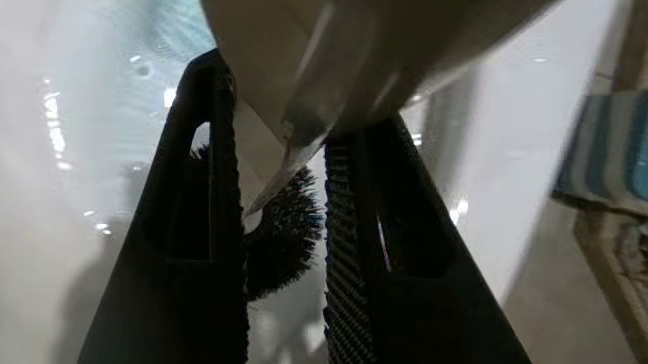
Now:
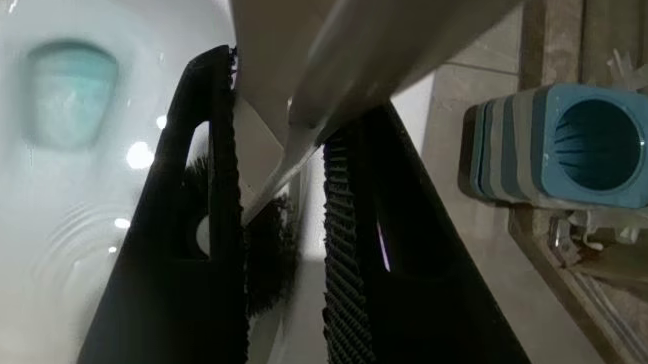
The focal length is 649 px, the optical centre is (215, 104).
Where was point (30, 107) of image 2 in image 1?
[155, 14]
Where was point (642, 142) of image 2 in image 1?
out of view
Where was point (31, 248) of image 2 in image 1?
[139, 148]
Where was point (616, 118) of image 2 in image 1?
out of view
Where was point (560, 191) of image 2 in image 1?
out of view
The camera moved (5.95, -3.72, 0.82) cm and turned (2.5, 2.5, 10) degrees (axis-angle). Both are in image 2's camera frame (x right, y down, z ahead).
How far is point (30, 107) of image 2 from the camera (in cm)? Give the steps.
Match in image 1: (155, 14)
Lens distortion: small
With the camera's turn undone = (155, 14) rotated by (-2.5, -2.5, -10) degrees = (114, 56)
Shift in x = 114 - 30 = 84 px
Pixels from centre = 114 - 215 = -101 px
Depth = (focal length * move right - pixels from centre * move ahead) / shift = (649 * 5.95 - (-101) * 0.82) / 84 = (3861.55 - (-82.82)) / 84 = 3944.37 / 84 = 47.0 cm
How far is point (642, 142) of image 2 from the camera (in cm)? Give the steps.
Match in image 1: out of view, so can't triangulate
Depth by eye ≈ 55.7 cm
